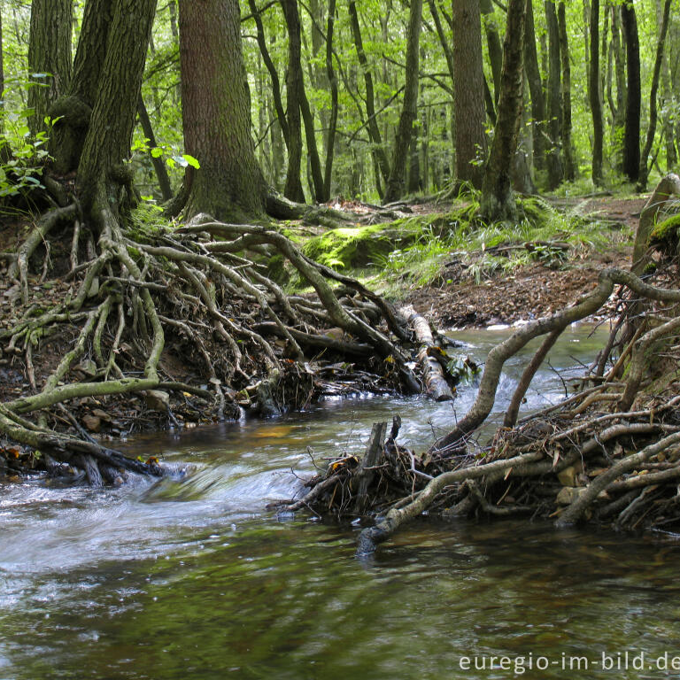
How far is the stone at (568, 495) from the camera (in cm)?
320.5
